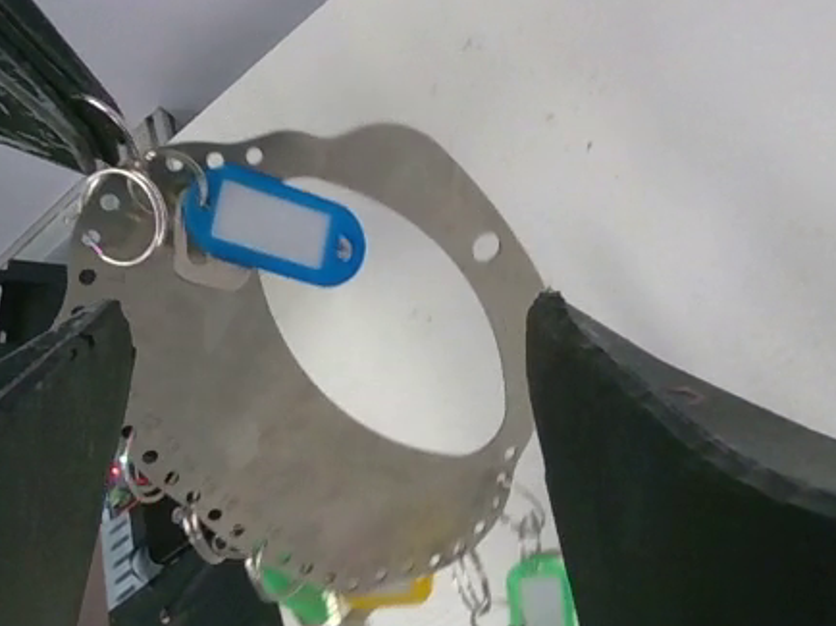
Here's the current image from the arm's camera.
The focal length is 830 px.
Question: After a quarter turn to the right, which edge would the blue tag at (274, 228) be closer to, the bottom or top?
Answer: Top

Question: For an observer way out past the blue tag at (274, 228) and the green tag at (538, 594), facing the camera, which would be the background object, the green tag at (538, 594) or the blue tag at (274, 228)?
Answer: The blue tag

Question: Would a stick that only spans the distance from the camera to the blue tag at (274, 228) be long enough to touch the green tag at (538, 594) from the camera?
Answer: No

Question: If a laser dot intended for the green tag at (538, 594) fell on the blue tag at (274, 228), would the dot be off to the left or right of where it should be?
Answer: Left

